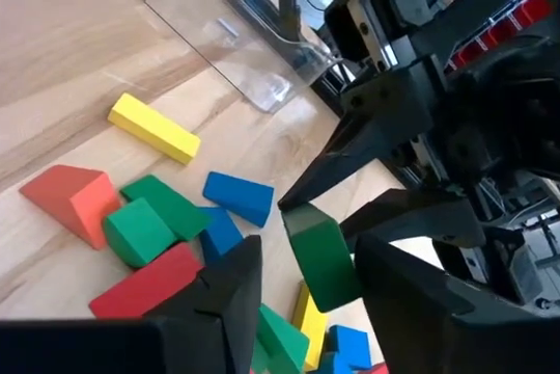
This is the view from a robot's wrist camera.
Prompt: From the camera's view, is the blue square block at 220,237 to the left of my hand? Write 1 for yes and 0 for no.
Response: 1

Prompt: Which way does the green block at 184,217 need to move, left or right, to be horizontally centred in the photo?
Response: Right

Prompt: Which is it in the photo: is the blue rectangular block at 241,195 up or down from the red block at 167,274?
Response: Up

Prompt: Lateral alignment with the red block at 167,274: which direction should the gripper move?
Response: Left

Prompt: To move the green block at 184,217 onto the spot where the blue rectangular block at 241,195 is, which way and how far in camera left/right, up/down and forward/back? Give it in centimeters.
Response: 3.5cm right, 1.5cm up and 5.7cm forward

